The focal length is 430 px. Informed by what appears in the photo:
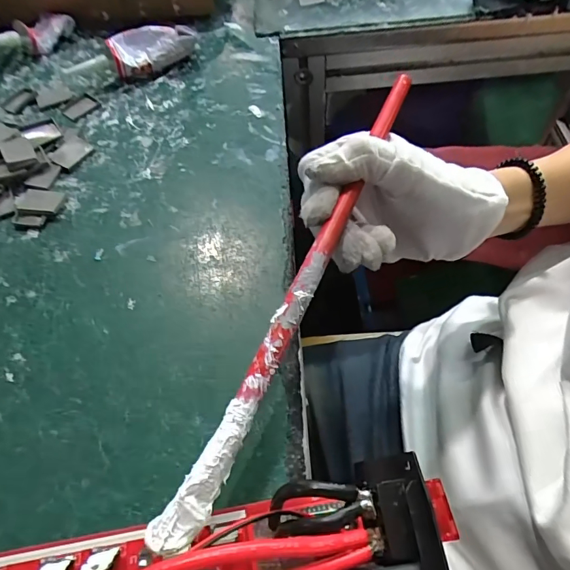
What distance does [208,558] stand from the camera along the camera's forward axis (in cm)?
11.9

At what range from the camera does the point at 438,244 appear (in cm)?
25.0

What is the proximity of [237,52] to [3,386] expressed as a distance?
282 mm

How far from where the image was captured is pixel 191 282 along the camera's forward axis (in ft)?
0.767

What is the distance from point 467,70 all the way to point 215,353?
0.344 metres

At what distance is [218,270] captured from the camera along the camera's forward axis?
9.36 inches

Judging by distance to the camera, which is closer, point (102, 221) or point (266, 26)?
point (102, 221)

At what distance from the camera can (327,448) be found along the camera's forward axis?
0.354 m

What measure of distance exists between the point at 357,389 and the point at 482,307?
0.125 m

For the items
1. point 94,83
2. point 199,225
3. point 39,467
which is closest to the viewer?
point 39,467

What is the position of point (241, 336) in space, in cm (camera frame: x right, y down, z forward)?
(-2.2, 2.6, 21.9)

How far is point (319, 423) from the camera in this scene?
365 millimetres

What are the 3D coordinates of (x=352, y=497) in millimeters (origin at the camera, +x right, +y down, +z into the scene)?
(23, 71, 144)

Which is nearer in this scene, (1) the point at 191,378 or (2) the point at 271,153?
(1) the point at 191,378

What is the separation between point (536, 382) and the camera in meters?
0.251

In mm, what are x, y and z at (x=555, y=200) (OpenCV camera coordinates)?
(180, -56, 285)

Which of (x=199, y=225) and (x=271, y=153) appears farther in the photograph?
(x=271, y=153)

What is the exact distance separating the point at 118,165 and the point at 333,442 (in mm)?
267

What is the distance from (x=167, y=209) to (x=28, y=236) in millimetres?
81

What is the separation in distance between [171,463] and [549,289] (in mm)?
255

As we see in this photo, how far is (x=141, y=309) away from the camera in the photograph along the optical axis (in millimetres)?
226

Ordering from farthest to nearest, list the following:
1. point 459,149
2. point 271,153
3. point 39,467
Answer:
point 459,149
point 271,153
point 39,467

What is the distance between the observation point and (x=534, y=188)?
267mm
